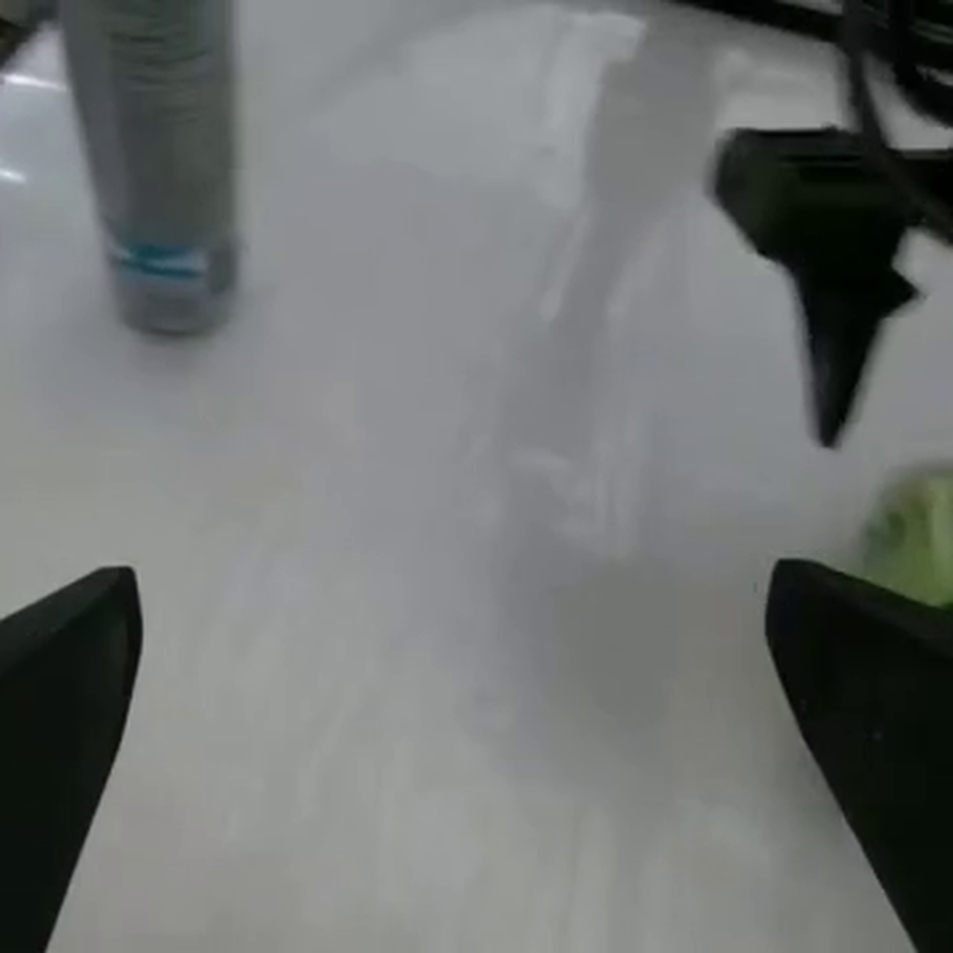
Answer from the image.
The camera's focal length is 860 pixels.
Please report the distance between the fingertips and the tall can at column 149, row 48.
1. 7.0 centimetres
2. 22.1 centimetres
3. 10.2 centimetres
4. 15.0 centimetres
2
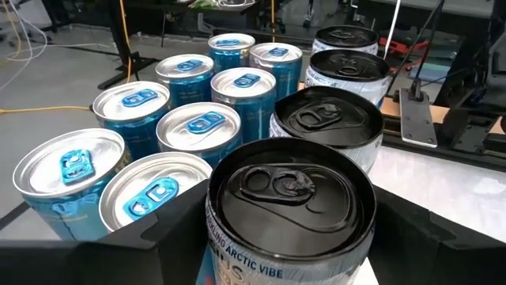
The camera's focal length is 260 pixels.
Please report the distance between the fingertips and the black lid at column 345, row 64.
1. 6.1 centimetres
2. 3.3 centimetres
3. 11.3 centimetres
3
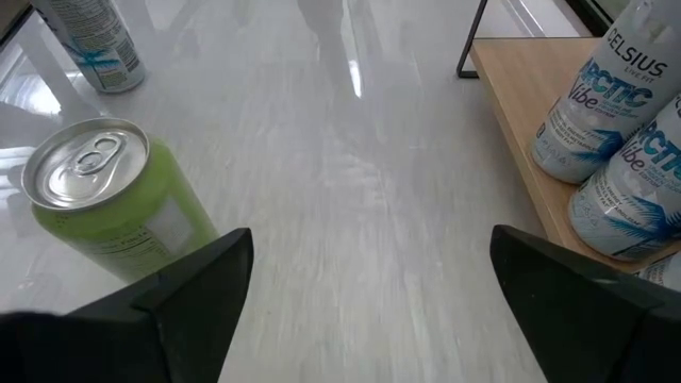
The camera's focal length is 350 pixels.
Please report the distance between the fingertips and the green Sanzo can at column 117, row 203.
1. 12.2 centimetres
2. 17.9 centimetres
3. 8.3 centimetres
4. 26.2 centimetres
1
